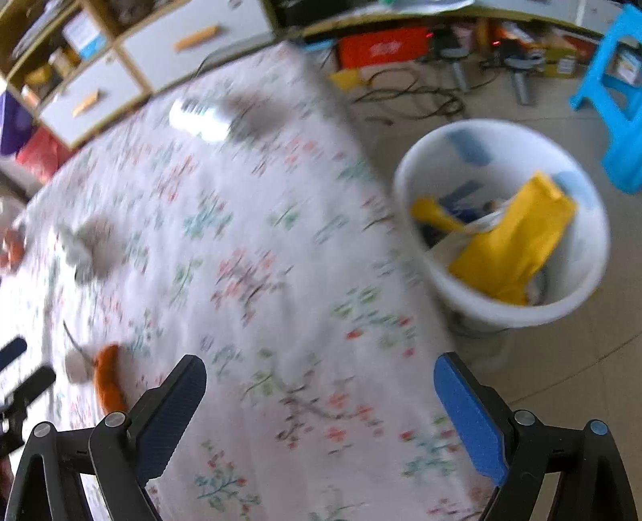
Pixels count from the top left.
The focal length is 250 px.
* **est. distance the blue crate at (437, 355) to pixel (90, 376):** blue crate not visible
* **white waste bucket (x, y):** (506, 225)
